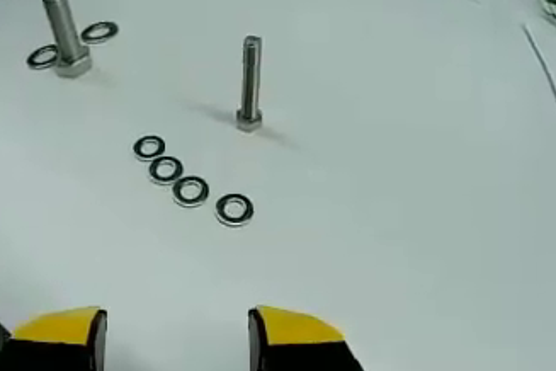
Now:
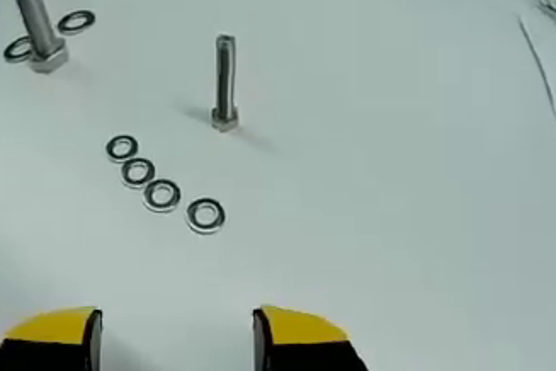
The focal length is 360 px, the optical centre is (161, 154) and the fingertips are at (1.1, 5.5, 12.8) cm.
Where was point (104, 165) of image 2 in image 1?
[131, 164]
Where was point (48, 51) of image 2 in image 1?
[73, 57]
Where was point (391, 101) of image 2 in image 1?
[407, 104]
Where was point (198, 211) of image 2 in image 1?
[227, 205]
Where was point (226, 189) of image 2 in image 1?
[253, 185]
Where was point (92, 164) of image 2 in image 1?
[116, 164]
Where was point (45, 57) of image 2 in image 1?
[70, 62]
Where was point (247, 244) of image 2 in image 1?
[273, 237]
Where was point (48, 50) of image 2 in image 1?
[73, 56]
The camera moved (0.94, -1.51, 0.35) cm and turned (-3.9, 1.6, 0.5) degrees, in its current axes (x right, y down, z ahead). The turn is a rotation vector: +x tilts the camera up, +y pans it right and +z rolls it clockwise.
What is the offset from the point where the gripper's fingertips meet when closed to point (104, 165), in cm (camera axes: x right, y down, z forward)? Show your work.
Match in image 1: (131, 164)
Lens distortion: small
With the camera's turn undone = (131, 164) rotated by (3.9, -1.6, -0.5) degrees = (121, 140)
Disparity in y = 140 − 165 = -25 px
Pixels from centre = 140 − 154 = -14 px
Depth = (focal length × move down − pixels from centre × move ahead) / disparity = (360 × (-1.51) − (-14) × 0.35) / (-25) = (-543.6 − (-4.9)) / (-25) = -538.7 / (-25) = 21.5 cm
Right of the camera = (x − centre x) × depth / focal length = (104 − 161) × 21.5 / 360 = -3.4 cm
Down from the camera = (y − centre y) × depth / focal length = (165 − 154) × 21.5 / 360 = 0.7 cm
Offset = (right, down, depth) − fingertips = (-3.4, 0.7, 21.5) − (1.1, 5.5, 12.8) = (-4.5, -4.8, 8.7) cm
Between the fingers? no
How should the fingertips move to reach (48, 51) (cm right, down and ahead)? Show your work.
Match in image 1: (73, 57)
Lens distortion: too large to triangulate
Depth ≈ 26.4 cm
Right of the camera ≈ -8.9 cm
Down from the camera ≈ -8.1 cm
Offset = (right, down, depth) − fingertips = (-8.9, -8.1, 26.4) − (1.1, 5.5, 12.8) = (-10.0, -13.6, 13.6) cm
Between the fingers? no
